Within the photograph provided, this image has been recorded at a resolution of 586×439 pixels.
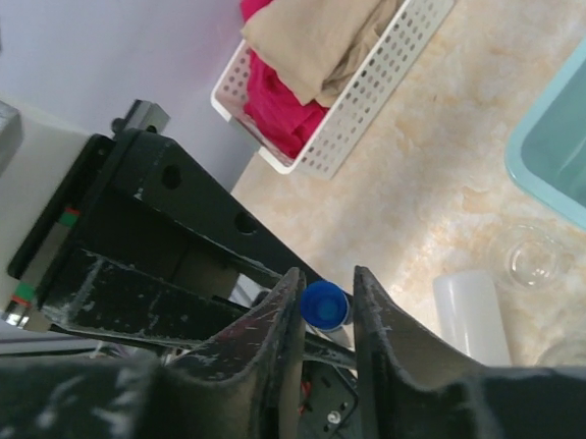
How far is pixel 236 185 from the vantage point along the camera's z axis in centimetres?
69.3

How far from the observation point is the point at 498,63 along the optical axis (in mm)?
457

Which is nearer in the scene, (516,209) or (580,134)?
(580,134)

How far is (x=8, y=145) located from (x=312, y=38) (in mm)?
434

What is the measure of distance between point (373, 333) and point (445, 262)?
0.40 meters

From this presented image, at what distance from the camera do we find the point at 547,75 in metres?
0.42

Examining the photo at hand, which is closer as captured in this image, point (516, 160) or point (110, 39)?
point (516, 160)

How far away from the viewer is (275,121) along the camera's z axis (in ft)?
1.85

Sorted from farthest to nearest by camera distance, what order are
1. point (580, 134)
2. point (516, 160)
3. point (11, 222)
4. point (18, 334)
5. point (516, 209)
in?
point (18, 334)
point (516, 209)
point (580, 134)
point (516, 160)
point (11, 222)

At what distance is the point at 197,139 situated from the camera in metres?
0.67

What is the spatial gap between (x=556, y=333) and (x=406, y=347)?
38.6 centimetres

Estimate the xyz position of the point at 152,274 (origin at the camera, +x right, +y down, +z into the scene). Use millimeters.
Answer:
(-48, 19, 158)

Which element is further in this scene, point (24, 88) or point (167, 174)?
point (24, 88)

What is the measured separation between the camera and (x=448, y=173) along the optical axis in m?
0.47

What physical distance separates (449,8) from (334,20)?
0.14 meters

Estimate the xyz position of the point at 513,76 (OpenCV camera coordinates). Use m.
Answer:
(0.235, -0.153, 0.445)

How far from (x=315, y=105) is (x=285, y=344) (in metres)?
0.47

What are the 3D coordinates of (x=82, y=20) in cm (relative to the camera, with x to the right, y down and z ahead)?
(-22.9, -21.7, 50.3)

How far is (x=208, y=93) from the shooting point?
63.9 centimetres

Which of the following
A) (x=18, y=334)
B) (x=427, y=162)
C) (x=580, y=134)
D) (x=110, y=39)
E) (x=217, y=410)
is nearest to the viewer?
(x=217, y=410)

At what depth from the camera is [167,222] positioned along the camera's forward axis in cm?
15.5

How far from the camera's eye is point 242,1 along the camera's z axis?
1.917ft

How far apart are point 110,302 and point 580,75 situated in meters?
0.32
